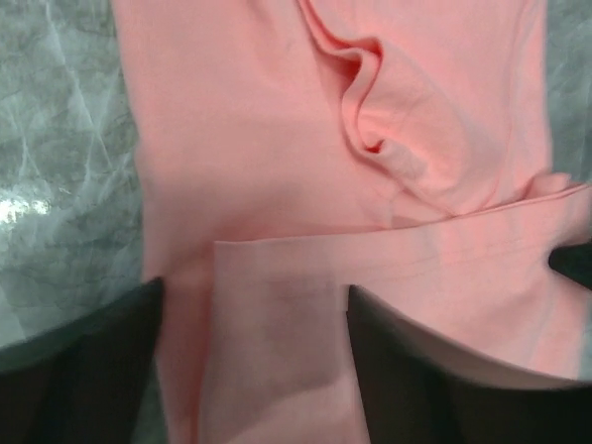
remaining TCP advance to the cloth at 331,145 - 6.3 centimetres
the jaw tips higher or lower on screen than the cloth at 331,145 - lower
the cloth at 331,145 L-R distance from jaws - 3.3 centimetres to the right
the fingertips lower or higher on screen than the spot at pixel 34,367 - higher
